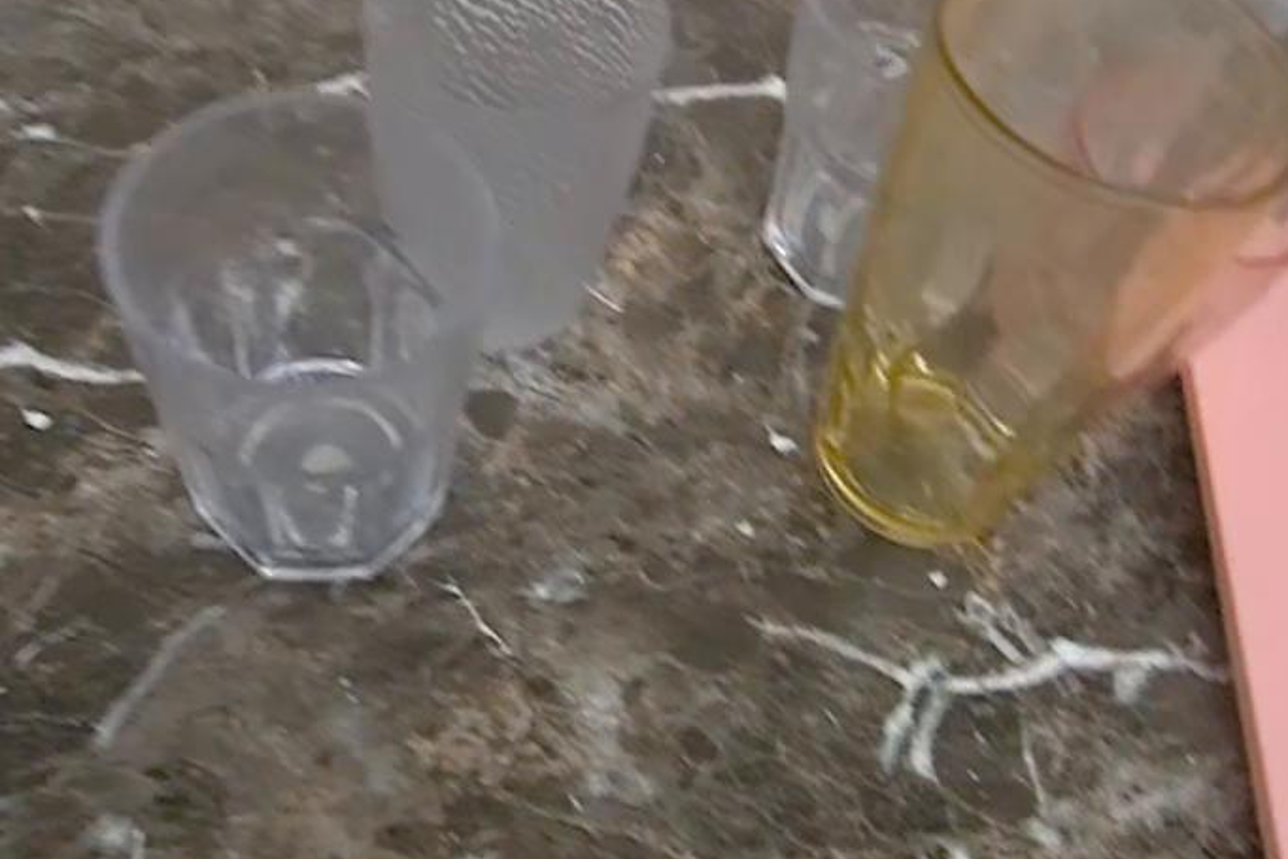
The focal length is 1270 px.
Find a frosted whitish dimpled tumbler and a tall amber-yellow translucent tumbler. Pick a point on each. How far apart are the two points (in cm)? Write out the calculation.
Frosted whitish dimpled tumbler: pixel (514, 21), depth ≈ 34.4 cm
Tall amber-yellow translucent tumbler: pixel (1107, 185), depth ≈ 24.2 cm
Gap in the image plane ≈ 13.4 cm
Depth gap = 34.4 − 24.2 = 10.2 cm
Total distance = √(gap in the image plane² + depth gap²) = √(13.4² + 10.2²) = 16.8 cm
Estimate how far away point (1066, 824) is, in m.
0.316
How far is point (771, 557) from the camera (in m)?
0.350
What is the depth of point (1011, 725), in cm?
33.0
